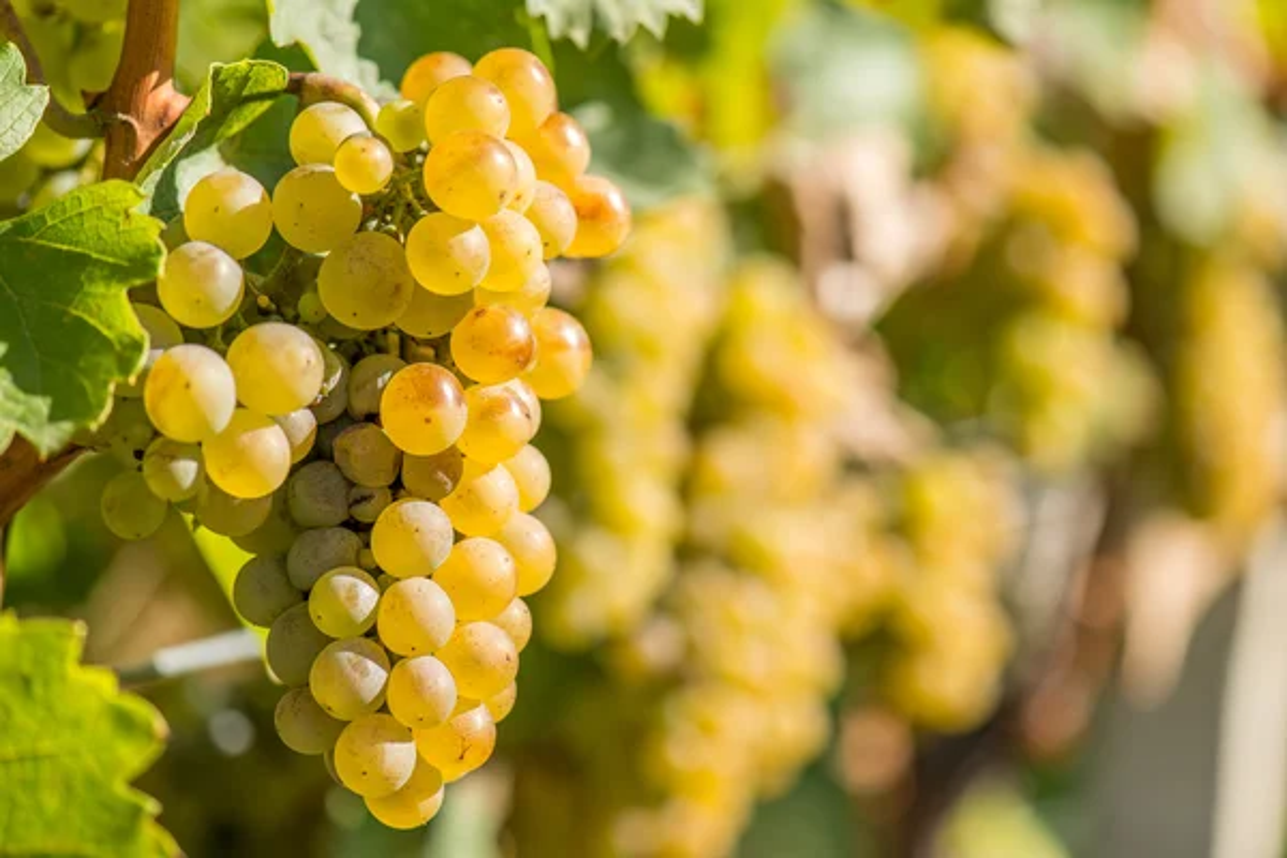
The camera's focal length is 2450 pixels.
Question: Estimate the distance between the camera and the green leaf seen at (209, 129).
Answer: About 17.0 inches.

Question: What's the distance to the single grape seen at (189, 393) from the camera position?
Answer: I'd estimate 15.0 inches.

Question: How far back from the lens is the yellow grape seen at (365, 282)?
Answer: 15.7 inches, roughly.

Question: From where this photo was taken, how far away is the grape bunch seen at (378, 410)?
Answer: It's roughly 16.1 inches from the lens.

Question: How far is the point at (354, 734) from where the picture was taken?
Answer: I'd estimate 15.7 inches.

